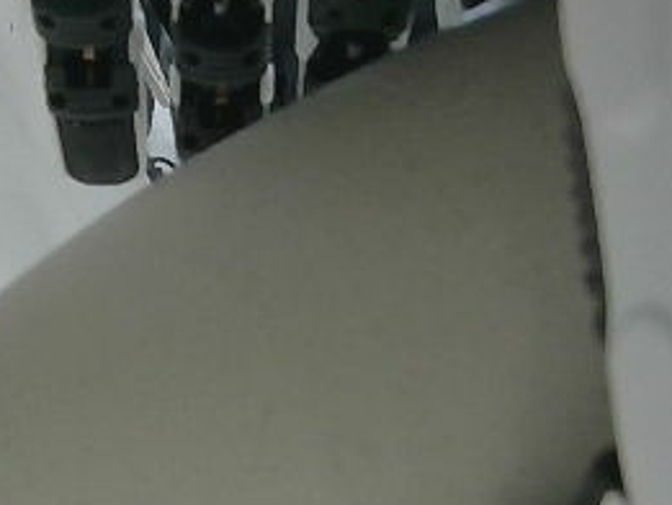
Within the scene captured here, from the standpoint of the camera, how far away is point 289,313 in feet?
0.394

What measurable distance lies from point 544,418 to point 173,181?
50 mm

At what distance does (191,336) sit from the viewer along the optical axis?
12.5cm

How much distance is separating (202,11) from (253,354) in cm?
6.3

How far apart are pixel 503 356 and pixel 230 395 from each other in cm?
2.9

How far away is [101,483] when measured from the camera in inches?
5.22

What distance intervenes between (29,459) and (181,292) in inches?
1.19

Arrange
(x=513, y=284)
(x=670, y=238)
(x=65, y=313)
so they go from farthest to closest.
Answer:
(x=65, y=313), (x=513, y=284), (x=670, y=238)

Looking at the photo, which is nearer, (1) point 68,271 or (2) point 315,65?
(1) point 68,271

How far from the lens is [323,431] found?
11.9cm

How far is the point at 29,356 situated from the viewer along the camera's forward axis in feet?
0.456

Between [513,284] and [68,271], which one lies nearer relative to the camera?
[513,284]

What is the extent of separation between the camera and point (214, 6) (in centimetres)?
16.4

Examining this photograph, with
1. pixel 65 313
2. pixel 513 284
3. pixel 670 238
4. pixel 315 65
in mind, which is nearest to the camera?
pixel 670 238

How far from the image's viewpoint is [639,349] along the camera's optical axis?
0.280ft

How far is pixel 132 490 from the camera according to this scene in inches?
5.14

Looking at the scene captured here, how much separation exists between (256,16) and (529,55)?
6.3 centimetres

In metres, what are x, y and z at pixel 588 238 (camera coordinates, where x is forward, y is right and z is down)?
(0.098, 0.020, -0.001)

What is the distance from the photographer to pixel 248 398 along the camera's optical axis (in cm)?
12.2

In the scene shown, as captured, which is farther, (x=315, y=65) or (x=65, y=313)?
(x=315, y=65)

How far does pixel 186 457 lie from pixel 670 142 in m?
0.067

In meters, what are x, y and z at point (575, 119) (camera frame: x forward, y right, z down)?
(0.101, 0.020, -0.011)

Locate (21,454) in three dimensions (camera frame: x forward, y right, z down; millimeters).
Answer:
(138, -37, 24)
